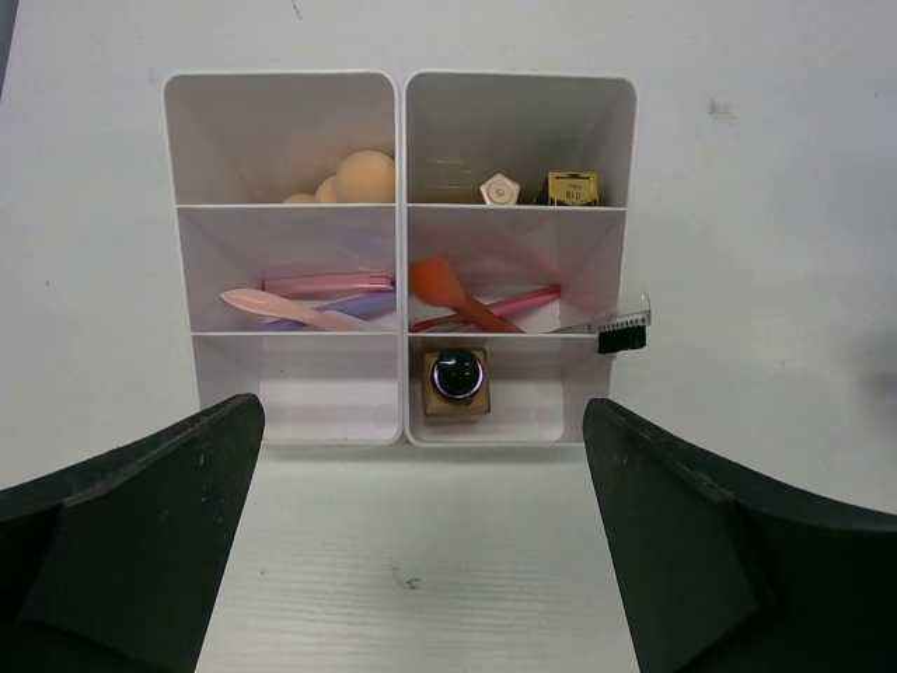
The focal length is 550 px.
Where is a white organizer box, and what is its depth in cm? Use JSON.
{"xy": [257, 139], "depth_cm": 25.8}
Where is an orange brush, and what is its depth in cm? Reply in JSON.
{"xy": [435, 281], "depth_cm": 23.8}
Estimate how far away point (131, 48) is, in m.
0.368
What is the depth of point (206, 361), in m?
0.251
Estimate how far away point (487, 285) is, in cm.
32.9
